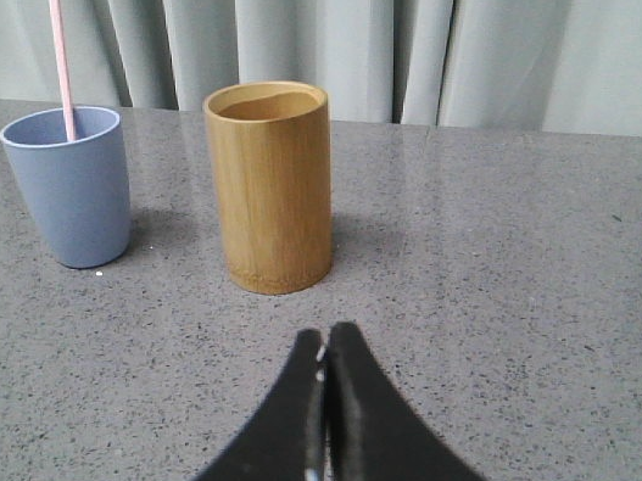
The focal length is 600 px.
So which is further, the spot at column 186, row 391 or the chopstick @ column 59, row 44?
The chopstick @ column 59, row 44
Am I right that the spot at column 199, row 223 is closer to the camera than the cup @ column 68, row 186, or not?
No
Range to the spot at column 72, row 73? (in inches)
29.9 inches
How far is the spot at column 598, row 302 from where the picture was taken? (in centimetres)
40.3 centimetres
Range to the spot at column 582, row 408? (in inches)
12.9 inches
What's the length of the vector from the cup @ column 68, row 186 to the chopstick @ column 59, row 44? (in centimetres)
11.4 centimetres
